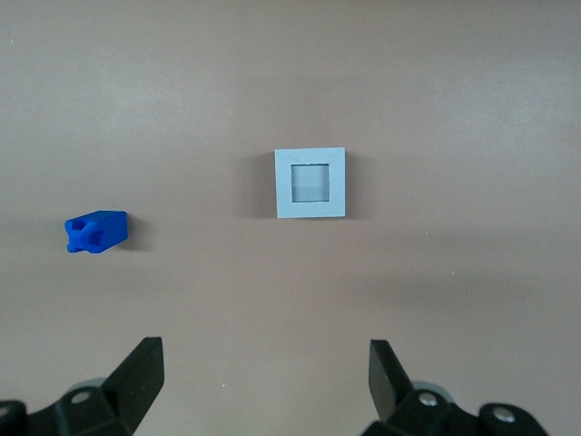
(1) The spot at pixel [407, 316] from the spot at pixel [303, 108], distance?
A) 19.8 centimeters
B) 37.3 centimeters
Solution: B)
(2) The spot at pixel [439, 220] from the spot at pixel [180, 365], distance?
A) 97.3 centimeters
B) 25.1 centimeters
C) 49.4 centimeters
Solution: C)
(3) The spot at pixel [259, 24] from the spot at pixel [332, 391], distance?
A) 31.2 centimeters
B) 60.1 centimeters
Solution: B)
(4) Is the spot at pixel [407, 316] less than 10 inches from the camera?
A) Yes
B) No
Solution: B)
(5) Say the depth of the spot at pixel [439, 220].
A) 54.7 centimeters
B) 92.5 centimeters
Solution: A)
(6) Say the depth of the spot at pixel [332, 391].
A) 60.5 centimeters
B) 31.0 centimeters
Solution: A)
